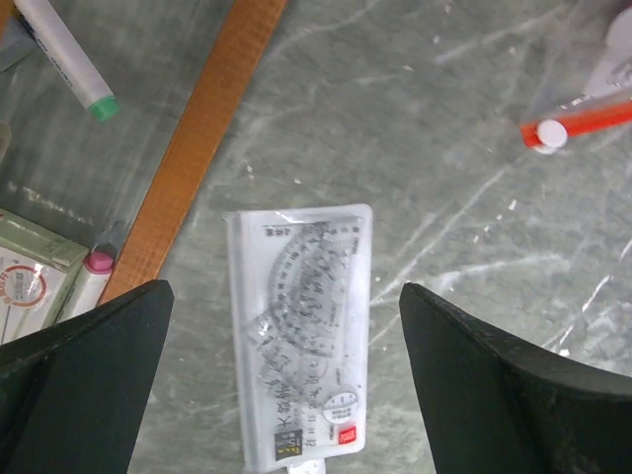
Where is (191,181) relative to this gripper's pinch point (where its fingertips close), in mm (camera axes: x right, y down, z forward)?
(-47, -44, 48)

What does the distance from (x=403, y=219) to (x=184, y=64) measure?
14.5 centimetres

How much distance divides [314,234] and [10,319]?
0.147 meters

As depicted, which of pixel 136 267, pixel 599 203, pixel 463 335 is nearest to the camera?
pixel 463 335

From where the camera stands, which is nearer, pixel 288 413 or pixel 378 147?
pixel 378 147

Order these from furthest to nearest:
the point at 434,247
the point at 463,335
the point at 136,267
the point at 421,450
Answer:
the point at 421,450 → the point at 434,247 → the point at 136,267 → the point at 463,335

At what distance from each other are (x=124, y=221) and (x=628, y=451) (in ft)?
0.691

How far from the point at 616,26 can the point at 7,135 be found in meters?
0.274

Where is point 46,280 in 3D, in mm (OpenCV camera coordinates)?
(-108, 18, 165)

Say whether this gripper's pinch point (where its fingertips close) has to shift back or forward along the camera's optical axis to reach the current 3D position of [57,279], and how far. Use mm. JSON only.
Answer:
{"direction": "forward", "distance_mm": 19}

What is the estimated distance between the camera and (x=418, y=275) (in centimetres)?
26.7

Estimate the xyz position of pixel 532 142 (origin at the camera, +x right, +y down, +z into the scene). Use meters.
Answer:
(0.113, -0.049, 0.226)

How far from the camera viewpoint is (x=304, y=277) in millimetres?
247

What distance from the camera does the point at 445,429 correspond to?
0.104 m

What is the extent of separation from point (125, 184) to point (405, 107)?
5.98 inches

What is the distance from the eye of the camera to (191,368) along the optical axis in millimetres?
249

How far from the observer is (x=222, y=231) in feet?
0.755

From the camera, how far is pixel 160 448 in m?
0.260

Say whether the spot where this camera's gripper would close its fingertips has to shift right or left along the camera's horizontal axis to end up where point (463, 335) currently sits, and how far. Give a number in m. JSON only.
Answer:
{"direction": "right", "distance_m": 0.044}

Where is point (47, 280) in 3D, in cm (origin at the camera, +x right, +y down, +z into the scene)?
(-10.7, 1.8, 16.6)

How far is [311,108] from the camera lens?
0.732ft

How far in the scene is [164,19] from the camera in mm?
189

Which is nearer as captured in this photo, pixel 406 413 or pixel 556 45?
pixel 556 45

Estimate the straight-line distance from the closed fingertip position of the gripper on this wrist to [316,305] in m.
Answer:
0.107

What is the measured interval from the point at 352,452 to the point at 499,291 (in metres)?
0.150

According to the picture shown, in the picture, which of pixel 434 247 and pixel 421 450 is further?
pixel 421 450

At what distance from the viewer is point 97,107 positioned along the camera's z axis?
0.582 ft
